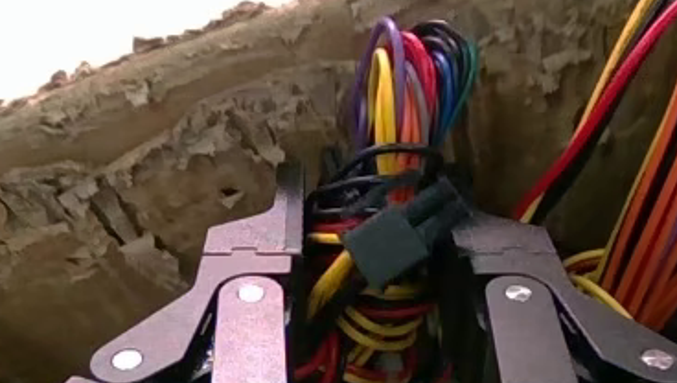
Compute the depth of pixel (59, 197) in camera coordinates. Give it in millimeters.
168 mm
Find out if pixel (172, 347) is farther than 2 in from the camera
Yes
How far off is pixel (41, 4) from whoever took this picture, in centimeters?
66.7 cm
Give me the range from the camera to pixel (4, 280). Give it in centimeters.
17.9 cm
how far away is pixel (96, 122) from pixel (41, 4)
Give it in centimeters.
56.6 cm
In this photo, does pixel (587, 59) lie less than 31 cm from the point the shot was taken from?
Yes
